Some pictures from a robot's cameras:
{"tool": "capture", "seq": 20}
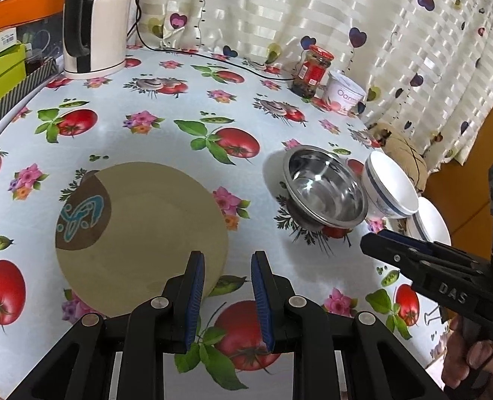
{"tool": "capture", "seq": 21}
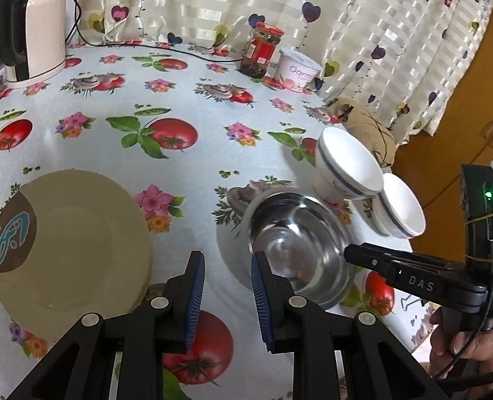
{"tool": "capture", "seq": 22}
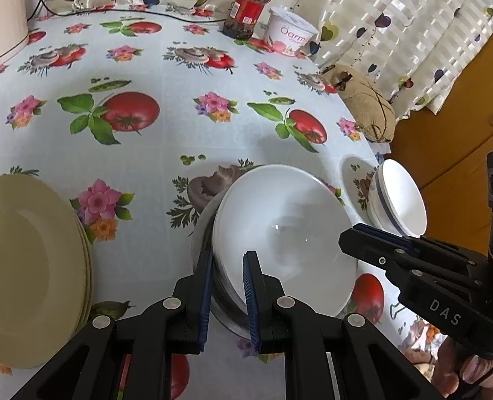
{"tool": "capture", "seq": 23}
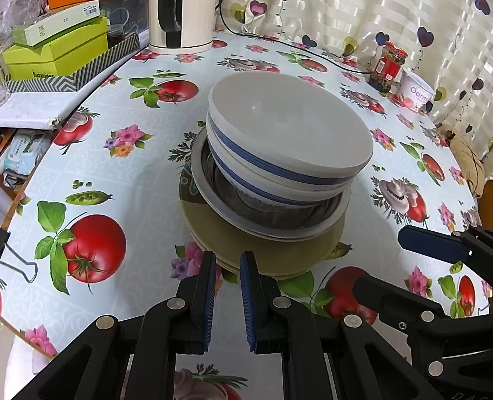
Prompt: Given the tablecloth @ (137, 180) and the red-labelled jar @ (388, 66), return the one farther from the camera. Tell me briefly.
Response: It would be the red-labelled jar.

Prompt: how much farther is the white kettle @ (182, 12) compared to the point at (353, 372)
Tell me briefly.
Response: The white kettle @ (182, 12) is 264 millimeters farther back.

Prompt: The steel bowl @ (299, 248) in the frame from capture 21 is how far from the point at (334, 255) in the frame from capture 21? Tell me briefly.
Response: Close to 41 millimeters.

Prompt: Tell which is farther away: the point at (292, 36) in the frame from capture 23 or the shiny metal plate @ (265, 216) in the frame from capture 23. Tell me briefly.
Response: The point at (292, 36) in the frame from capture 23.

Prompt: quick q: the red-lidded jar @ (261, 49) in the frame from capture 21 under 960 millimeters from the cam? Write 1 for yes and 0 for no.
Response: 1

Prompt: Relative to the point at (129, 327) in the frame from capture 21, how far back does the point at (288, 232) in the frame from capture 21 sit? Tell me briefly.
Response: By about 196 millimeters.

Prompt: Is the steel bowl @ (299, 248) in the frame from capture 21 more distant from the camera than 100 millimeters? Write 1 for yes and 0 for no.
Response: 1

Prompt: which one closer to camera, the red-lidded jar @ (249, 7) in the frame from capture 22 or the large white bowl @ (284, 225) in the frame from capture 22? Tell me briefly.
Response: The large white bowl sits closer.

